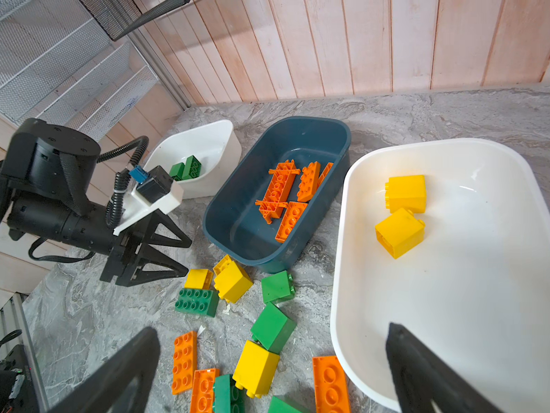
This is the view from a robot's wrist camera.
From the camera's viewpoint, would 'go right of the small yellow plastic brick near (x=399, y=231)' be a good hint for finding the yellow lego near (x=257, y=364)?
No.
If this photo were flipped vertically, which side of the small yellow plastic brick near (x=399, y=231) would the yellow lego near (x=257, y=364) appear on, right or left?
Left.
